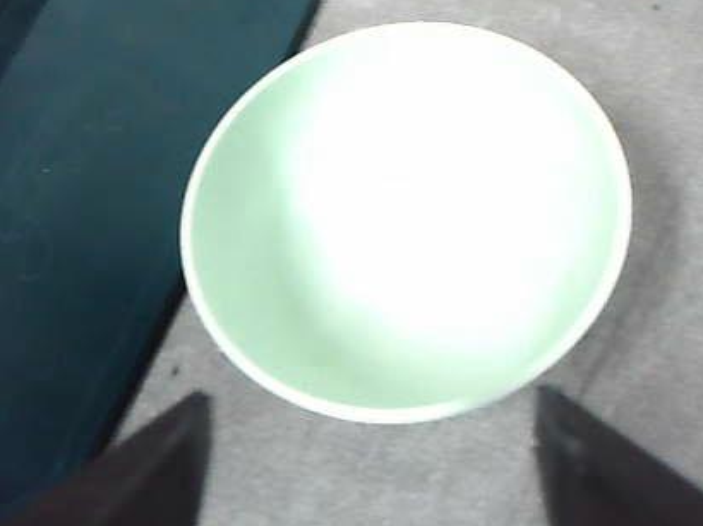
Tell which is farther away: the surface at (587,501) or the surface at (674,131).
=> the surface at (674,131)
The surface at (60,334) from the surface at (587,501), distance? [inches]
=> 9 inches
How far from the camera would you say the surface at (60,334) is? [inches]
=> 12 inches
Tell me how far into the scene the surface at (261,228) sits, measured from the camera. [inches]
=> 11 inches
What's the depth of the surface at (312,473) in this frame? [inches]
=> 10 inches
